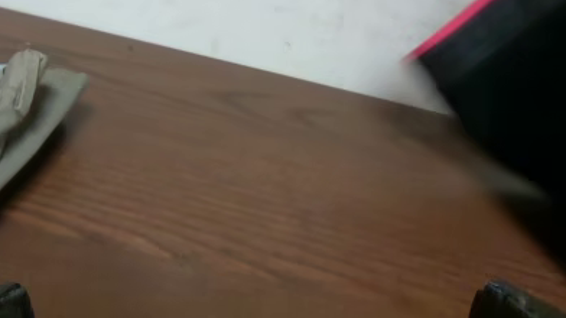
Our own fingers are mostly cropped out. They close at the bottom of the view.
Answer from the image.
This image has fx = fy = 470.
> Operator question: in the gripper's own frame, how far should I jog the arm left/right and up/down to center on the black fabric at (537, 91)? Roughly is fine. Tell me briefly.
Go 0.23 m to the right and 0.06 m down.
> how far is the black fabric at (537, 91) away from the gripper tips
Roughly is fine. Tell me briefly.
It measures 0.37 m.
